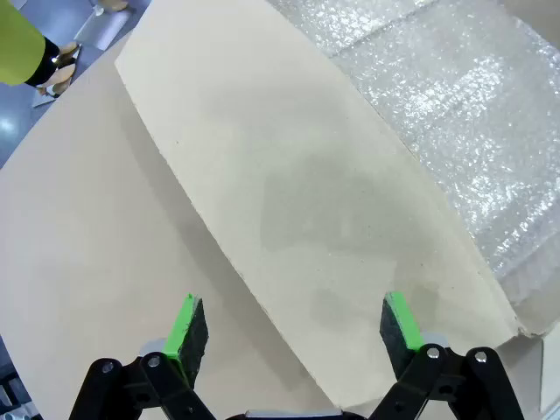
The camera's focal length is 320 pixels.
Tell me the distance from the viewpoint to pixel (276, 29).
Maybe 0.158 m.

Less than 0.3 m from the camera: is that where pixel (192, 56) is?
Yep.

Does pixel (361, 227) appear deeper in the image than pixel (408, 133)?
Nope.

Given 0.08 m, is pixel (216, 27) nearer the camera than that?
Nope.

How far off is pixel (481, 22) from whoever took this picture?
Looks like 0.221 m.

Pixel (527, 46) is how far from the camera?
Close to 0.209 m.

